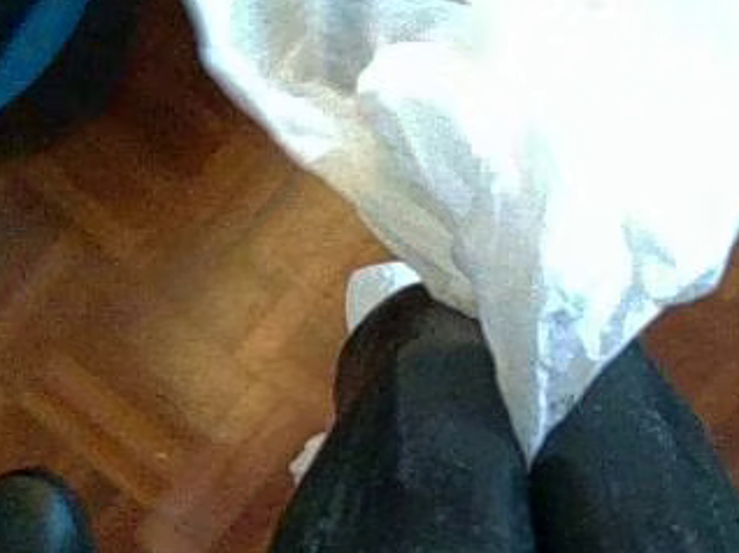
Given the point at (303, 135) and the point at (66, 245), the farther one from the lens is the point at (66, 245).
The range from the camera to the point at (33, 212) is 69 centimetres.
Looking at the point at (94, 252) and the point at (489, 333), what sits nearer the lens is the point at (489, 333).
